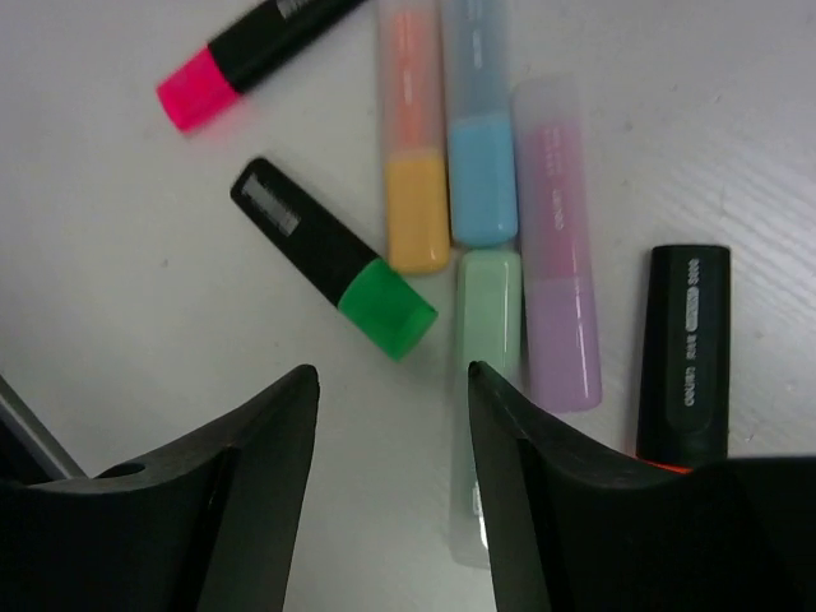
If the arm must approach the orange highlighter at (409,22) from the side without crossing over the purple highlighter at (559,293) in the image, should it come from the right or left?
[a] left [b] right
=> [a] left
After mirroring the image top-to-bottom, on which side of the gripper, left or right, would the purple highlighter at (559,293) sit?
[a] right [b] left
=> [a] right
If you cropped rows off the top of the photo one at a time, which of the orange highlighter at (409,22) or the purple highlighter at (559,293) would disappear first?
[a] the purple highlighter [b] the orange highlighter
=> [b] the orange highlighter
